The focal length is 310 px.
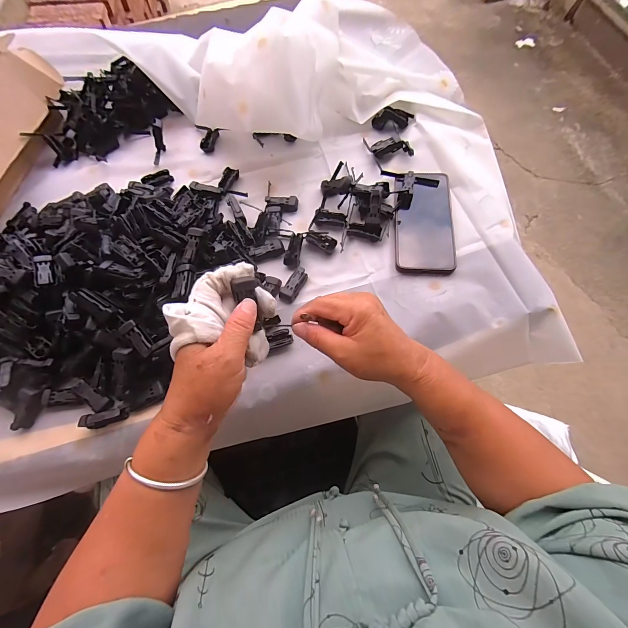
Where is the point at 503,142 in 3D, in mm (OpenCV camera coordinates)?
(743, -669, 1227)

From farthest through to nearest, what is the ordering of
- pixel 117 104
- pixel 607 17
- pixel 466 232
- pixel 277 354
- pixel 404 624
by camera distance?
pixel 607 17 → pixel 117 104 → pixel 466 232 → pixel 277 354 → pixel 404 624

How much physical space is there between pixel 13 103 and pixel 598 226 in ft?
5.09

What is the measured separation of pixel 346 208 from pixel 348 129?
176 mm

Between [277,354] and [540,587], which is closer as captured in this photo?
[540,587]

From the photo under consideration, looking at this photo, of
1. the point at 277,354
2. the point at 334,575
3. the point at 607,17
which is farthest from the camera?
the point at 607,17

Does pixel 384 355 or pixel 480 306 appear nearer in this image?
pixel 384 355

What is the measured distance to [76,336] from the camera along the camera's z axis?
14.37 inches

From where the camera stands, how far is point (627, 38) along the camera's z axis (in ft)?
4.18

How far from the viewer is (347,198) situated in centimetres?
45.4

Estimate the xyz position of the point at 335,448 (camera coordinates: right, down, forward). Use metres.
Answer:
(0.033, 0.206, 0.482)

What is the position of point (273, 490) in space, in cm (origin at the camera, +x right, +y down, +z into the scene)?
(-6.2, 27.1, 48.1)

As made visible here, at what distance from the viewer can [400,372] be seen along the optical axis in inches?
10.67

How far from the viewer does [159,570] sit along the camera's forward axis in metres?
0.24

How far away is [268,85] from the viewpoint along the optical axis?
0.41 metres

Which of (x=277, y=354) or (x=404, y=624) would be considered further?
(x=277, y=354)

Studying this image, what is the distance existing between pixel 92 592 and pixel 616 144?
1859 millimetres

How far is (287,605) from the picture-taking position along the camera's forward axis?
0.20 metres

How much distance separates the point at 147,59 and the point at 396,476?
2.413ft

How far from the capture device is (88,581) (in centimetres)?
21.8

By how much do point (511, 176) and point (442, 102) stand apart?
82.0 cm

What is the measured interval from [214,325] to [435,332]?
26.3 centimetres

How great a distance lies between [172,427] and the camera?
236 millimetres
